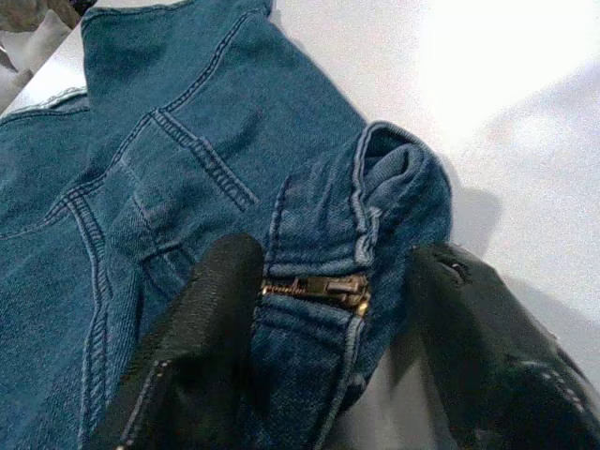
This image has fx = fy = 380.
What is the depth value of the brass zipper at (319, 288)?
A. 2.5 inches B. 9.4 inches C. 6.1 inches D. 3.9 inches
D
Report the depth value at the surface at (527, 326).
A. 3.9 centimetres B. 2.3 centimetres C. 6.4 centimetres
C
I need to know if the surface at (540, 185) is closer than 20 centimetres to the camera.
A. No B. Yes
B
